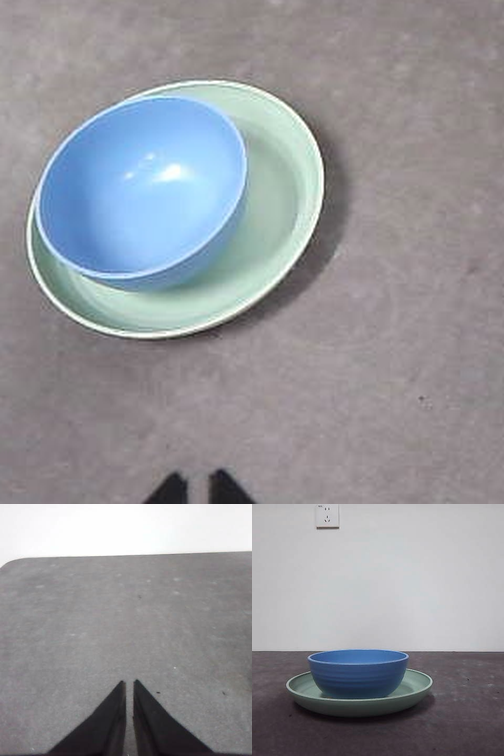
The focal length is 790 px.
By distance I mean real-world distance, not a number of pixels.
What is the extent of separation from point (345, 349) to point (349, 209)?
0.318 ft

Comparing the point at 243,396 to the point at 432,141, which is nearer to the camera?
the point at 243,396

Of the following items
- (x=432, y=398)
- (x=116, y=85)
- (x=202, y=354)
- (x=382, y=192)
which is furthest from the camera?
(x=116, y=85)

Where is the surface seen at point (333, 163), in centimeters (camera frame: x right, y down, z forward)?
(5.2, -5.7, 52.4)

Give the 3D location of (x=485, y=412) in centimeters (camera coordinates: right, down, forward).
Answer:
(12.2, 8.4, 41.8)

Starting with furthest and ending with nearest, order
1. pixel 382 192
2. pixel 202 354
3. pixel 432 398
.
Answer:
pixel 382 192
pixel 202 354
pixel 432 398

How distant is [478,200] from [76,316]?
0.829 feet

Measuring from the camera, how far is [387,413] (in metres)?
0.427

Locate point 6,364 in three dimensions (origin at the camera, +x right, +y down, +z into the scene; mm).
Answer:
(-158, 73, 495)

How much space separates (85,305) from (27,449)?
0.097 m

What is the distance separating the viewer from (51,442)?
0.459 metres

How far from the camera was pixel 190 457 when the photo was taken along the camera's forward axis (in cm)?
43.7

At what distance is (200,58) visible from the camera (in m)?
0.602

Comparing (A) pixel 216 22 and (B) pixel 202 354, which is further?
(A) pixel 216 22

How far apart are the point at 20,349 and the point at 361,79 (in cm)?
29.3

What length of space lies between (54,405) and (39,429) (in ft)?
0.057

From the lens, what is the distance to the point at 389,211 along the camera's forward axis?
0.495 m

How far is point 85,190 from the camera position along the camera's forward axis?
0.515 metres

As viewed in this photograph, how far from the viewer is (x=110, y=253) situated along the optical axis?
19.93 inches

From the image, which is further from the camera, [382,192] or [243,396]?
[382,192]

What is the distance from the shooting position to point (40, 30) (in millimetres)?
660

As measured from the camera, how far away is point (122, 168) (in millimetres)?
527

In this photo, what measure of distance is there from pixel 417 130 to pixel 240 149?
125mm
